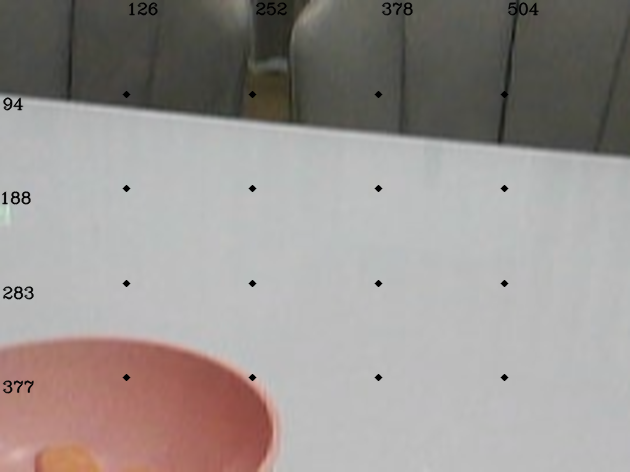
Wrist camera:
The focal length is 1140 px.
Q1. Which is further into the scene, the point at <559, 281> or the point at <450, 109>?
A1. The point at <450, 109>

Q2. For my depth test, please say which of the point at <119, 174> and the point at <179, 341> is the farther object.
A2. The point at <119, 174>

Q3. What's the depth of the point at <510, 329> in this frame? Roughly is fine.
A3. 0.59 m

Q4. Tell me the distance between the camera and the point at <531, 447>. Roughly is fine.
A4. 0.48 m

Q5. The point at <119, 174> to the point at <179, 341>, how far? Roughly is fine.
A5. 0.26 m

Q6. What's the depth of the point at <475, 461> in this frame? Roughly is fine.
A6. 0.47 m

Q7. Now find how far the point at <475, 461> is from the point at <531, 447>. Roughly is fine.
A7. 0.03 m

